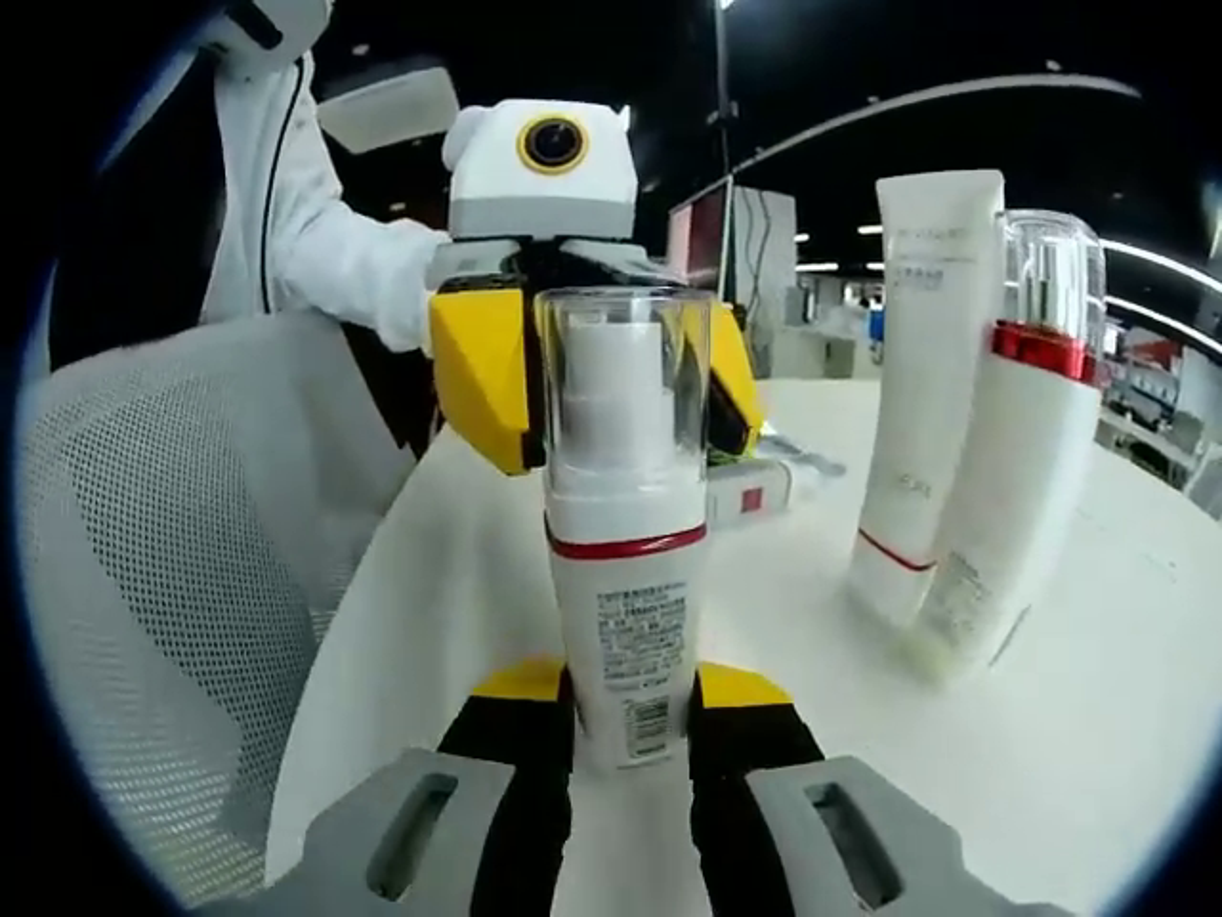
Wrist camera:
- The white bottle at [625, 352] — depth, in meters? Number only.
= 0.058
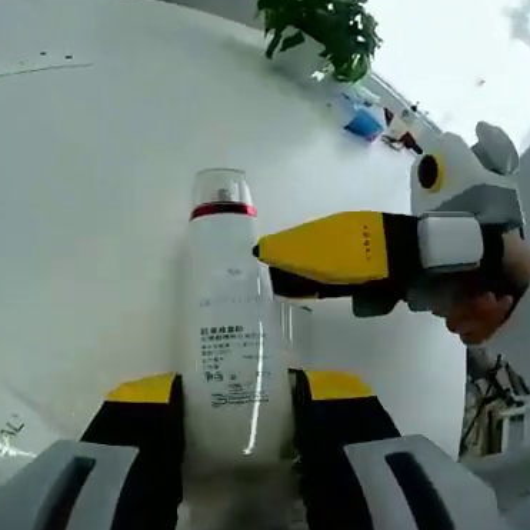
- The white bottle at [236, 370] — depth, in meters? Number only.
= 0.091
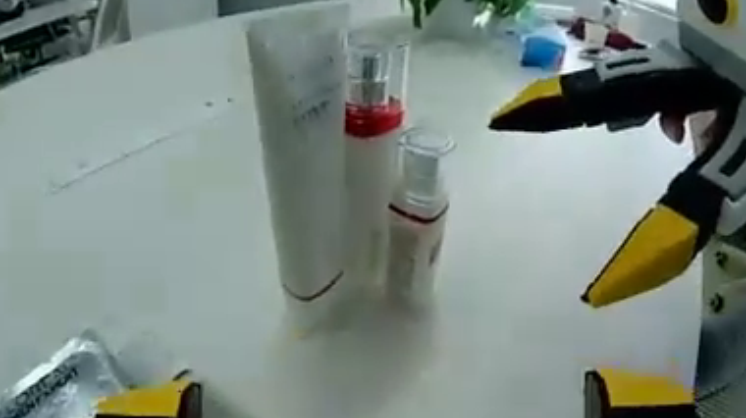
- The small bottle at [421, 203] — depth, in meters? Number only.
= 0.220
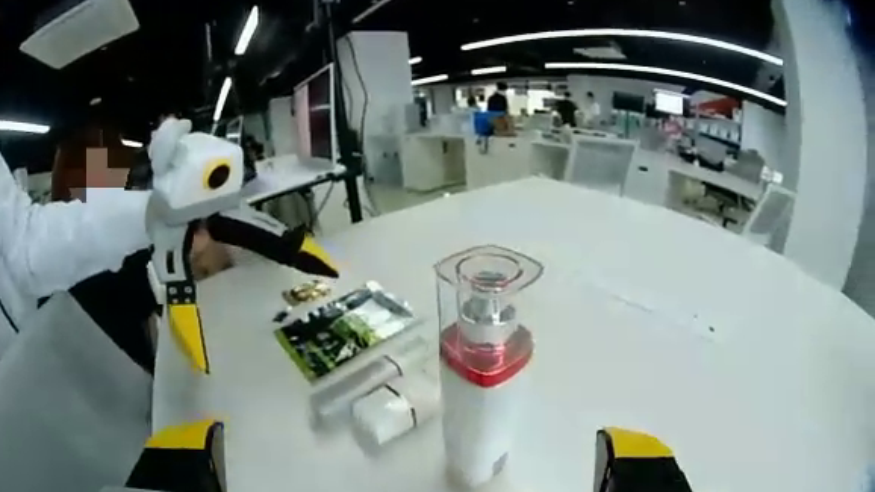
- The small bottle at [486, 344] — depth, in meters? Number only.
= 0.133
